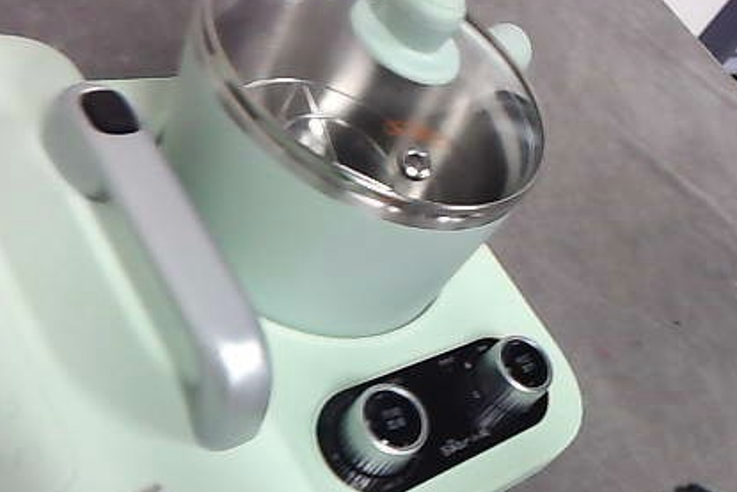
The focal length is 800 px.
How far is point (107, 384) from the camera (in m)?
0.266
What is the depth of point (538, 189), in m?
0.606
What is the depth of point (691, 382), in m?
0.557
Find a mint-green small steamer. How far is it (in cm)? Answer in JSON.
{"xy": [366, 185], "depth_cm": 29.4}
